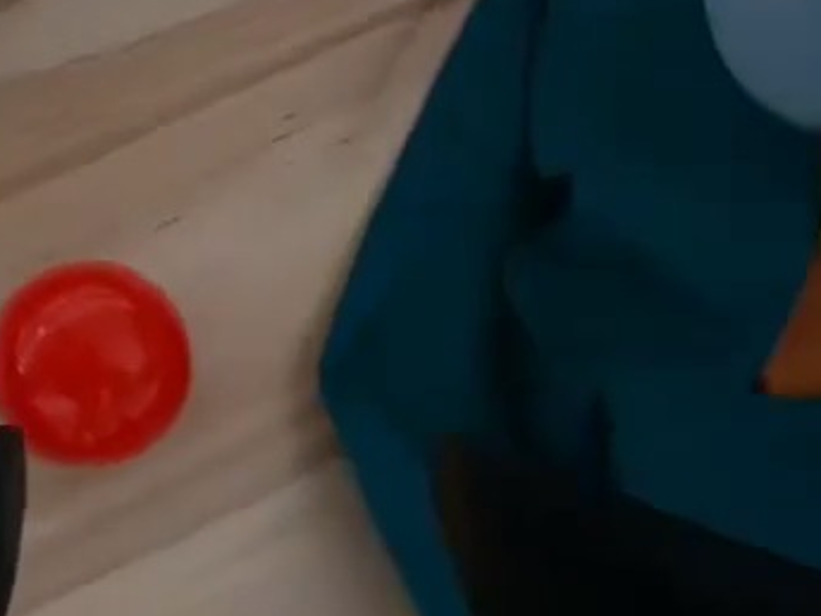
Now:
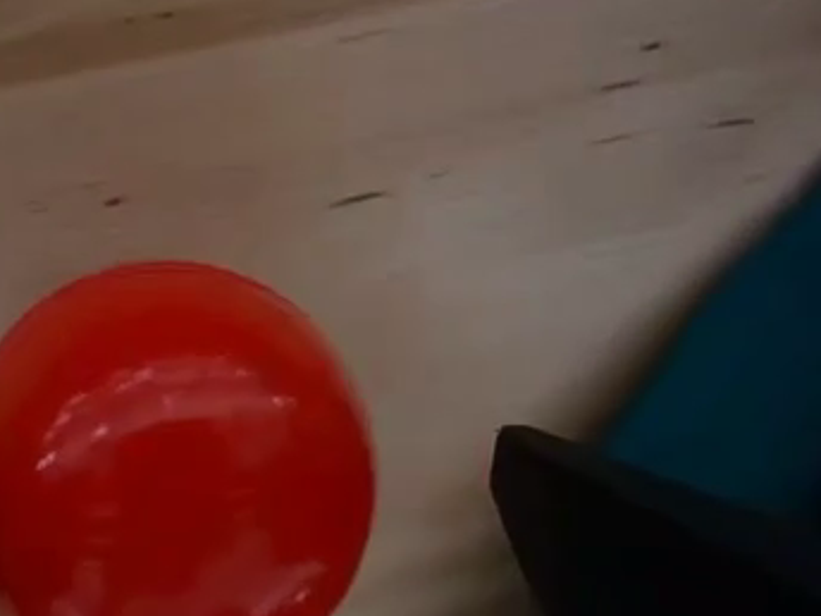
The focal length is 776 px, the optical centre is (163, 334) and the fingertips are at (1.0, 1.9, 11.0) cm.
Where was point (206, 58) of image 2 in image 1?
[76, 174]
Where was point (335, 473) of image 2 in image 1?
[158, 333]
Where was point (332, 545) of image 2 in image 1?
[166, 372]
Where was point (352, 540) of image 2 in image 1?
[176, 367]
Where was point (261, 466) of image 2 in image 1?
[118, 338]
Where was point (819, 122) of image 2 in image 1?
[391, 129]
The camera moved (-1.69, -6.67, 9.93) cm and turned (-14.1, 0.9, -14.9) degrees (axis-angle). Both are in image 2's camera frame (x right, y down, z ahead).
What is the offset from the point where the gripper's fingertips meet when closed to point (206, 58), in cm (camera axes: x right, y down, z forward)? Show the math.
In image 1: (76, 174)
Lens distortion: small
Corrected for the turn = (76, 174) rotated by (14.1, -0.9, 14.9) degrees = (130, -60)
Disparity in y = -60 - 58 = -118 px
Pixels from centre = -60 - 334 = -394 px
Depth = (focal length * move down - pixels from centre * move ahead) / disparity = (776 * (-6.67) - (-394) * 9.93) / (-118) = (-5175.92 - (-3912.42)) / (-118) = -1263.5 / (-118) = 10.7 cm
Right of the camera = (x - centre x) * depth / focal length = (206 - 163) * 10.7 / 776 = 0.6 cm
Down from the camera = (y - centre y) * depth / focal length = (58 - 334) * 10.7 / 776 = -3.8 cm
Offset = (right, down, depth) - fingertips = (0.6, -3.8, 10.7) - (1.0, 1.9, 11.0) = (-0.4, -5.7, -0.3) cm
Would closing now pinch that exact spot? no
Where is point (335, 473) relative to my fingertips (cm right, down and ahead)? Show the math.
In image 1: (158, 333)
Lens distortion: small
Corrected for the turn = (158, 333) rotated by (14.1, -0.9, 14.9) degrees = (171, 137)
Disparity in y = 137 - 473 = -336 px
Pixels from centre = 137 - 334 = -197 px
Depth = (focal length * move down - pixels from centre * move ahead) / disparity = (776 * (-6.67) - (-197) * 9.93) / (-336) = (-5175.92 - (-1956.21)) / (-336) = -3219.71 / (-336) = 9.6 cm
Right of the camera = (x - centre x) * depth / focal length = (335 - 163) * 9.6 / 776 = 2.1 cm
Down from the camera = (y - centre y) * depth / focal length = (473 - 334) * 9.6 / 776 = 1.7 cm
Offset = (right, down, depth) - fingertips = (2.1, 1.7, 9.6) - (1.0, 1.9, 11.0) = (1.1, -0.2, -1.4) cm
Would closing now pinch that exact spot? yes
